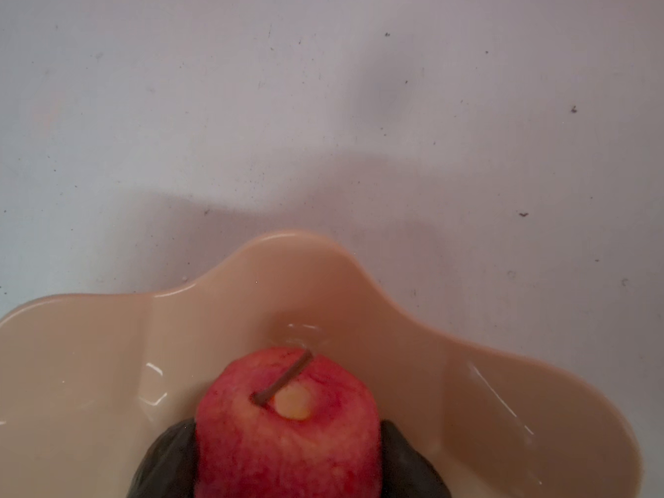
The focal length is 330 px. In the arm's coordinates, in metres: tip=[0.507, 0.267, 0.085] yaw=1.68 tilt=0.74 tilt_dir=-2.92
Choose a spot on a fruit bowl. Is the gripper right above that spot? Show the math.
Fruit bowl: at (97, 368)
Going straight down, the gripper lands at: (285, 439)
Gap right in the image ~ -0.076 m
Gap up in the image ~ 0.016 m
Image right, in the arm's axes = (cos(yaw), sin(yaw)) = (cos(1.68), sin(1.68)) = (-0.109, 0.994)
Image up, in the arm's axes = (-sin(yaw), cos(yaw)) = (-0.994, -0.109)
Move = gap right * image right + gap up * image up = -0.076 * (-0.109, 0.994) + 0.016 * (-0.994, -0.109) = (-0.008, -0.077) m
New position = tip + move = (0.507, 0.267) + (-0.008, -0.077) = (0.499, 0.190) m
Distance to move = sqrt((-0.008)**2 + (-0.077)**2) = 0.077 m
Lined up (within 0.02 m)? 0.077 >= 0.02, so no
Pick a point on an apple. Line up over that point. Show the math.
Apple: at (288, 485)
Going straight down, the gripper lands at: (285, 439)
Gap right in the image ~ 0.003 m
Gap up in the image ~ -0.004 m
Image right, in the arm's axes = (cos(yaw), sin(yaw)) = (cos(1.68), sin(1.68)) = (-0.109, 0.994)
Image up, in the arm's axes = (-sin(yaw), cos(yaw)) = (-0.994, -0.109)
Move = gap right * image right + gap up * image up = 0.003 * (-0.109, 0.994) + (-0.004) * (-0.994, -0.109) = (0.004, 0.003) m
New position = tip + move = (0.507, 0.267) + (0.004, 0.003) = (0.511, 0.270) m
Distance to move = sqrt(0.004**2 + 0.003**2) = 0.005 m
Lined up before moving (within 0.02 m)? 0.005 < 0.02, so yes
